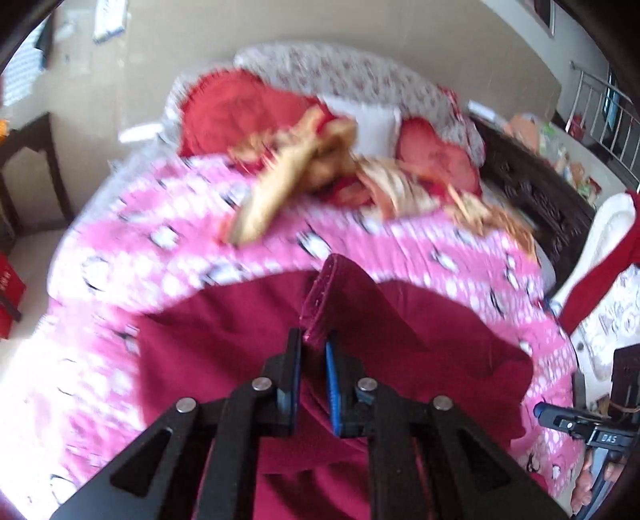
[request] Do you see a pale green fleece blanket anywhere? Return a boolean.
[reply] false
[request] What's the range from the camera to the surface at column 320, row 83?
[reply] 63 cm
